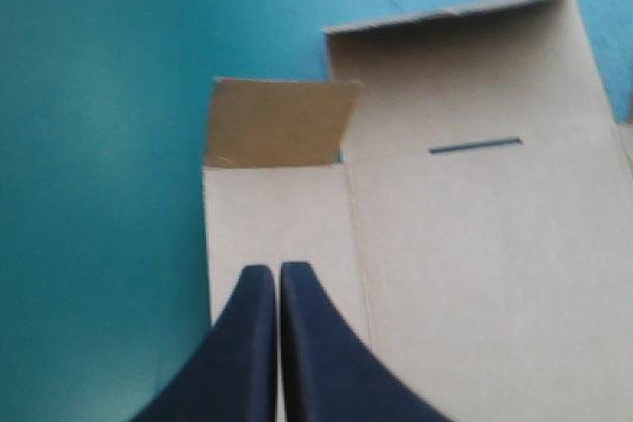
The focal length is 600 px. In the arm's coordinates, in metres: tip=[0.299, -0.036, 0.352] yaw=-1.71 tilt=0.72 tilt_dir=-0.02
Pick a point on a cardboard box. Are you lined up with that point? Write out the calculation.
Cardboard box: at (476, 232)
Where the gripper would land if lowered straight down: (321, 347)
Gap right in the picture ≈ 0.095 m
Gap up in the picture ≈ 0.063 m
Picture right, in the arm's axes = (cos(yaw), sin(yaw)) = (cos(-1.71), sin(-1.71)) = (-0.139, -0.990)
Picture up, in the arm's axes = (-sin(yaw), cos(yaw)) = (0.990, -0.139)
Move = gap right × picture right + gap up × picture up = 0.095 × (-0.139, -0.990) + 0.063 × (0.990, -0.139) = (0.049, -0.103) m
Target = tip + move = (0.299, -0.036) + (0.049, -0.103) = (0.348, -0.139) m
Distance to move = √(0.049² + (-0.103)²) = 0.114 m
Lined up (within 0.02 m)? 0.114 ≥ 0.02, so no
